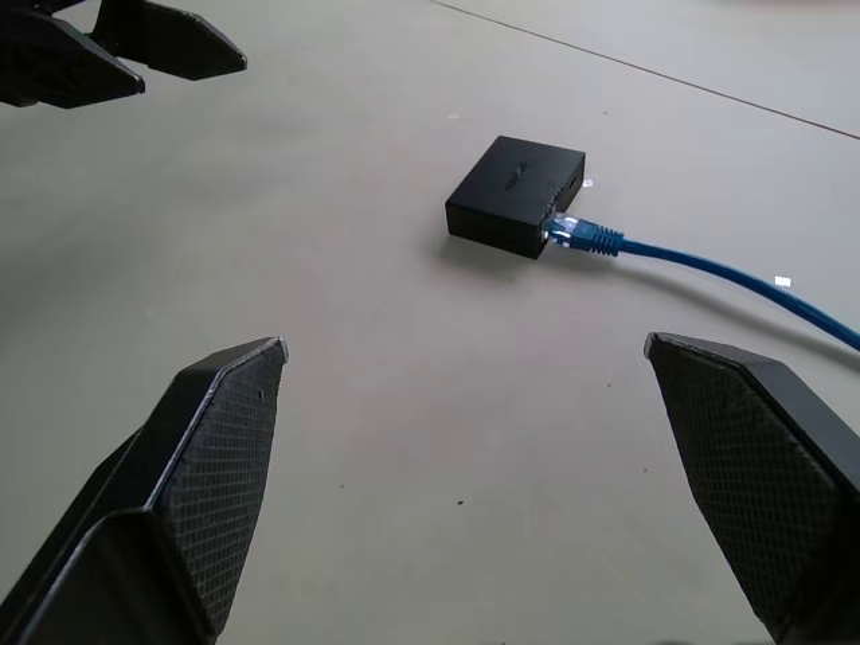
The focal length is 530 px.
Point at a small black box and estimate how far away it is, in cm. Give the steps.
Pixel: (520, 182)
Edges: (466, 178), (566, 208)
Size in the image = √((566 - 466)² + (208 - 178)²) = 104 px
Real size ≈ 4.7 cm
Distance = focal length × real size / size in the image = 530 × 4.7 / 104 = 24.0 cm
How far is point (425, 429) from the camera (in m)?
0.180
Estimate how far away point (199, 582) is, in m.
0.063
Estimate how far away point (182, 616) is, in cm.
6.3
